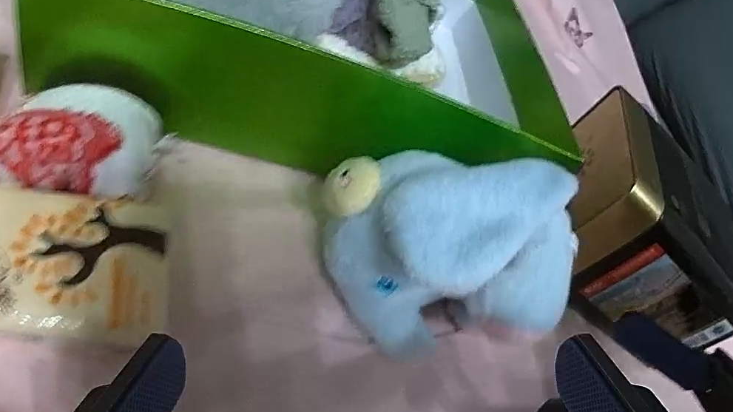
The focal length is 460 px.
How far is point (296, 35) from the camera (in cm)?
16.7
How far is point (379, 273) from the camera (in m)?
0.16
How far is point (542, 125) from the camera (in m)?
0.24
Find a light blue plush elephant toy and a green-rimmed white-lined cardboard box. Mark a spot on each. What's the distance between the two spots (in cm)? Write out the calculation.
Light blue plush elephant toy: at (419, 229), depth ≈ 14.3 cm
Green-rimmed white-lined cardboard box: at (234, 86), depth ≈ 16.5 cm
Offset in the image plane ≈ 8.6 cm
Depth offset = 16.5 - 14.3 = 2.2 cm
Distance = √(offset in the image plane² + depth offset²) = √(8.6² + 2.2²) = 8.9 cm
